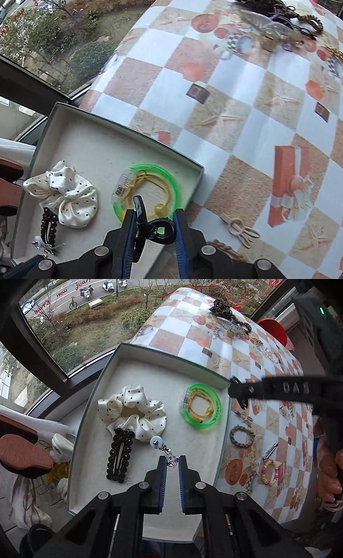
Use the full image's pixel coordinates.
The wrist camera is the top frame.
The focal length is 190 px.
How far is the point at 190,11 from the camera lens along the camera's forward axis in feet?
0.88

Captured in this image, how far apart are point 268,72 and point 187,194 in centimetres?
19.6

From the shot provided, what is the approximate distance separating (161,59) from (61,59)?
148.1cm

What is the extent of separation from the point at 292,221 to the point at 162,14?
1.191 ft

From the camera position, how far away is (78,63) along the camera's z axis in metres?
1.23

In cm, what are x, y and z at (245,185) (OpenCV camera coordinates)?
(8.5, 4.8, 19.5)

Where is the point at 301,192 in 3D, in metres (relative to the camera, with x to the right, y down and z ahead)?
(0.158, 0.055, 0.179)

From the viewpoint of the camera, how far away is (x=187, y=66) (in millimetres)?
241

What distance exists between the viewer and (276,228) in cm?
17.4

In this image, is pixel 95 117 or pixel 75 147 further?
pixel 75 147

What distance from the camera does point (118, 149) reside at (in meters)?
0.23

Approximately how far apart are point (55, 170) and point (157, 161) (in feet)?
0.42

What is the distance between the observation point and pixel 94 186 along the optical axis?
0.713ft

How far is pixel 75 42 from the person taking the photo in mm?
1301

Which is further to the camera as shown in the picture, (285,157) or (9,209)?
(9,209)

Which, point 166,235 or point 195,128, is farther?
point 195,128

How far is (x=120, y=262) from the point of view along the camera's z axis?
0.07m

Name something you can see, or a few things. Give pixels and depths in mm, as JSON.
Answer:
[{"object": "beige bow clip", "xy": [241, 229], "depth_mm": 180}, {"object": "checkered tablecloth", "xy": [235, 143], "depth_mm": 208}]
